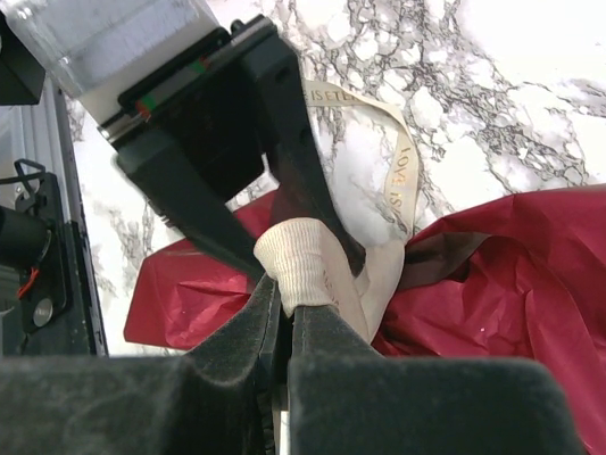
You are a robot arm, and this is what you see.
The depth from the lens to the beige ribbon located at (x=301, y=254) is 4.9 inches.
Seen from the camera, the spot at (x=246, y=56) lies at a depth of 6.6 inches.
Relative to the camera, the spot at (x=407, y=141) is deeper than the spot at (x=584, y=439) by 6.7 inches.
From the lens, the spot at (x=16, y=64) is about 8.1 inches away.
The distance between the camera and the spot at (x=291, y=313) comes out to 4.1 inches.
